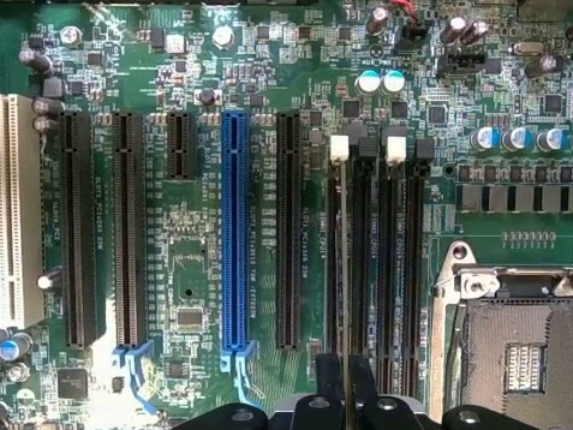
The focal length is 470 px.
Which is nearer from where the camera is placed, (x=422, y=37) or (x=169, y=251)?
(x=422, y=37)

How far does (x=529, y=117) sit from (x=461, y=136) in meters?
0.028

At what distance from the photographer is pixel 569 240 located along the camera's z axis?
183 millimetres

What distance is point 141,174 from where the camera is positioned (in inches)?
7.26

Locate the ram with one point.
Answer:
(342,327)

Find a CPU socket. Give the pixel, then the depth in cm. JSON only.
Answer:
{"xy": [536, 350], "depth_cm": 18.4}

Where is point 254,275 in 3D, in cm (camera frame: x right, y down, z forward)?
(-1.3, 2.4, 18.8)

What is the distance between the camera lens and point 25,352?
0.629ft

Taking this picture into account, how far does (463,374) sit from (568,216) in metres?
0.076

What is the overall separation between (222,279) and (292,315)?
30 mm

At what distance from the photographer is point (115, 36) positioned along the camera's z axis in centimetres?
18.6

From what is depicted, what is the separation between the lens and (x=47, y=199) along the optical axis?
18.9cm

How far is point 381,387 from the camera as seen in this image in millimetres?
185

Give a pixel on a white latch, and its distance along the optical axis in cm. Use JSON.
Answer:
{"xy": [340, 147], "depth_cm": 16.6}

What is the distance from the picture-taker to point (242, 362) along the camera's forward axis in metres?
0.175

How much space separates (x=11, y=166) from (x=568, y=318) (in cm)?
22.1

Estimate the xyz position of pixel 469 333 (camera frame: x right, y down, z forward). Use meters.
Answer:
(0.073, 0.047, 0.185)

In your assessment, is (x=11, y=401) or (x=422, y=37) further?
(x=11, y=401)

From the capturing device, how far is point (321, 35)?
183 millimetres

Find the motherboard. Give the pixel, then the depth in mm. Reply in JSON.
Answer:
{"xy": [201, 292], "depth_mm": 189}
